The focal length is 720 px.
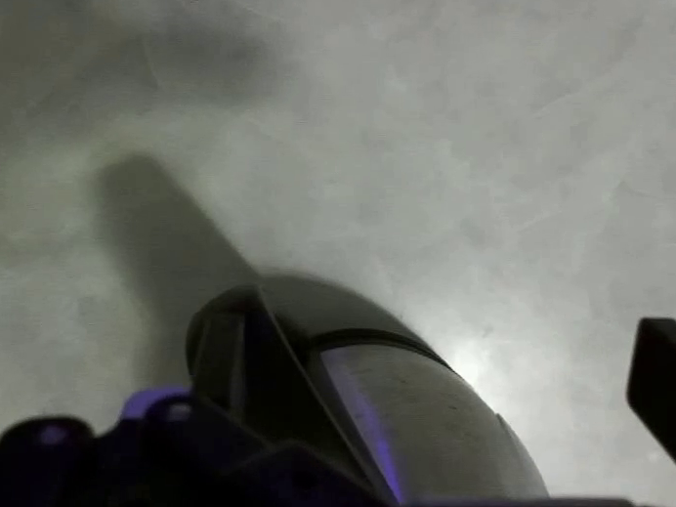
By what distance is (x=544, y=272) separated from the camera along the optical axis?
1.488 feet

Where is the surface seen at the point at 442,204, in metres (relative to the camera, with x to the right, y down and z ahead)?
(0.064, -0.030, 0.445)

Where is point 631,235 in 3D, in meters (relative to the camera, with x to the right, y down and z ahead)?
(0.183, -0.011, 0.456)

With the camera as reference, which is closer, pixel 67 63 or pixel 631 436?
pixel 67 63

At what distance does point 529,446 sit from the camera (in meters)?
0.463

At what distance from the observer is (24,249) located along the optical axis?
427mm

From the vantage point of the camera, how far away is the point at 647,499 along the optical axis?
0.472m

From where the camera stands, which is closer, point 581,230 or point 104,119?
point 104,119

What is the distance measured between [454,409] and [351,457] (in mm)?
100

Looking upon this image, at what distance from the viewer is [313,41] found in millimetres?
430

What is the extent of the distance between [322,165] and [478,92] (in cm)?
10.4

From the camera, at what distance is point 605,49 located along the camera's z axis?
445 mm

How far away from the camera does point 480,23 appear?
0.438m

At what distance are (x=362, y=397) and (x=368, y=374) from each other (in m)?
0.025

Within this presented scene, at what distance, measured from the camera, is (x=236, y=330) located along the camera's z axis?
0.479ft

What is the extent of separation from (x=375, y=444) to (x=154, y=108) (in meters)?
0.252

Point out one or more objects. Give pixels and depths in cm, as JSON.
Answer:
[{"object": "kettle", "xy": [435, 425], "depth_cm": 29.1}]

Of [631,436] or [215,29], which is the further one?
[631,436]
